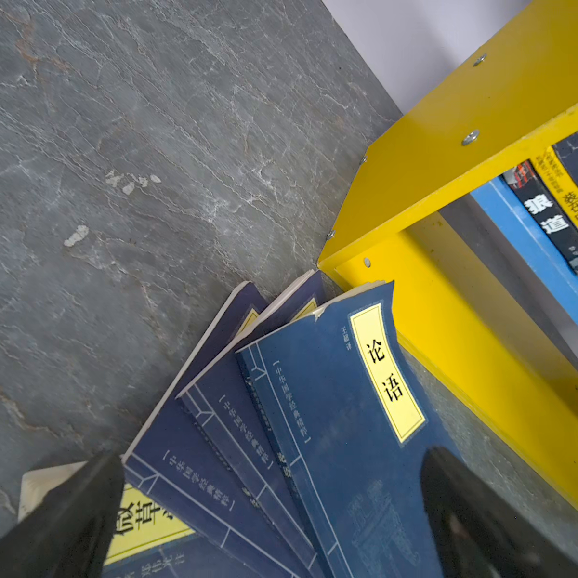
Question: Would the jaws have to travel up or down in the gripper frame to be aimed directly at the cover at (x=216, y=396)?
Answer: down

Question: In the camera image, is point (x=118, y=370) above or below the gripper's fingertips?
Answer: above

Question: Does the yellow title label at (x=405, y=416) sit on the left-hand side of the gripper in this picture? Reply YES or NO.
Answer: NO

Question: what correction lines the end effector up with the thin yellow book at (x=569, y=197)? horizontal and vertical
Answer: 18.0 cm right and 4.6 cm up

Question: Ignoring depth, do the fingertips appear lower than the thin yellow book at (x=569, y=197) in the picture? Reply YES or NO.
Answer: YES

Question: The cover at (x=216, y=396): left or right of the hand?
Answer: left

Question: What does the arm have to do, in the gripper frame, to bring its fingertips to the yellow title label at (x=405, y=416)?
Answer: 10.5 cm right, 9.9 cm down and 11.0 cm forward

